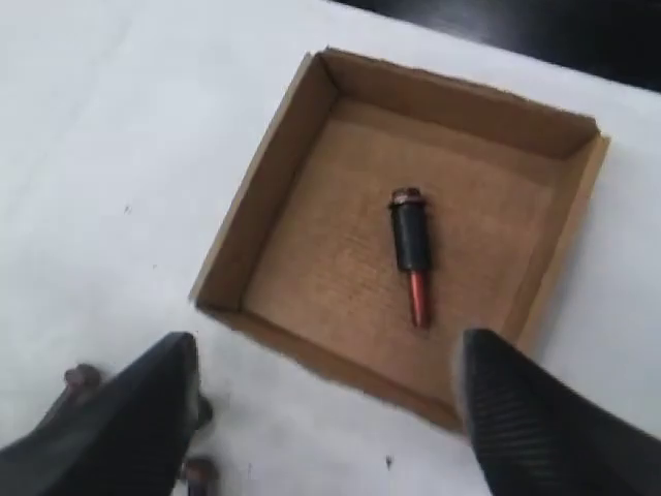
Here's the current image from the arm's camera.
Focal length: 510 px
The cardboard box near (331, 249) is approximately 0.158 m in width.
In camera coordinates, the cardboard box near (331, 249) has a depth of 0.289 m.
